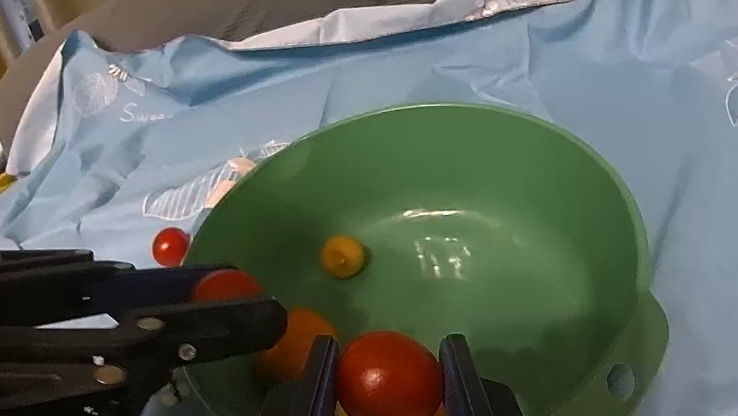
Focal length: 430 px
**If the robot kept only the left half of the image, would the part of the green bowl at 498,231 still be visible?**
no

**Which vertical edge of the picture, right or left, is nearest to the flowered blue cloth at 734,107?**
right

